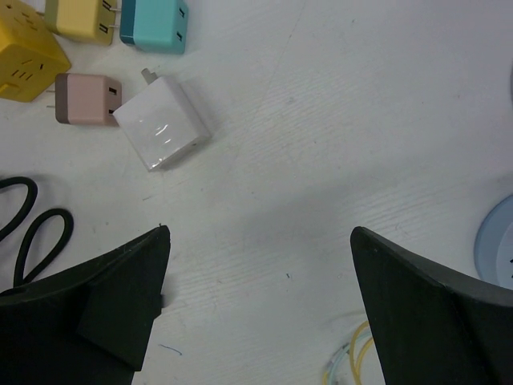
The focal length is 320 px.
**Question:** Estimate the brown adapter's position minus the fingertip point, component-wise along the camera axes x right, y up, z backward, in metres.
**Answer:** (-0.139, 0.097, -0.102)

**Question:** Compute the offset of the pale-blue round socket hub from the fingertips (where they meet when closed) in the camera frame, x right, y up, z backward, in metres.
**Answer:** (0.175, -0.014, -0.085)

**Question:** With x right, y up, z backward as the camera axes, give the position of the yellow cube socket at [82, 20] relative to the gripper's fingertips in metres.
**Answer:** (-0.140, 0.157, -0.095)

